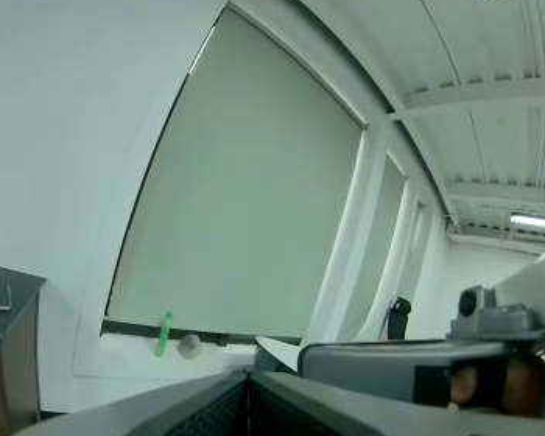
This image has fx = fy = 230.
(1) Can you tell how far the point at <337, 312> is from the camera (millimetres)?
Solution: approx. 1834 millimetres
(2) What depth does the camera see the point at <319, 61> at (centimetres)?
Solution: approx. 168.4 centimetres
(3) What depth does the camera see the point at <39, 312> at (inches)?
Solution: approx. 24.1 inches
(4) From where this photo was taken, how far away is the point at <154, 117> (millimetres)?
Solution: approx. 932 millimetres
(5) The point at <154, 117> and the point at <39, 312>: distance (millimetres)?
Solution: approx. 950 millimetres
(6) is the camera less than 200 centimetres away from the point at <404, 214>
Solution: no
